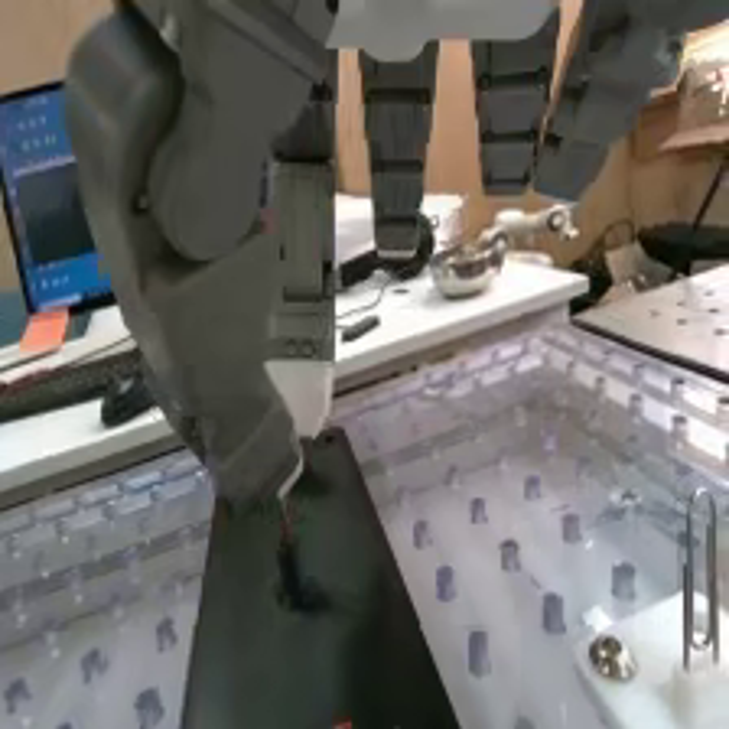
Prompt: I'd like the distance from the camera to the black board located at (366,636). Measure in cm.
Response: 12.9

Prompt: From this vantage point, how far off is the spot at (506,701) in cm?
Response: 11.5

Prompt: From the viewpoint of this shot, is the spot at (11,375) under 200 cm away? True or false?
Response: true

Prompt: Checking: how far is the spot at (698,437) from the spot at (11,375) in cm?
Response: 121.4

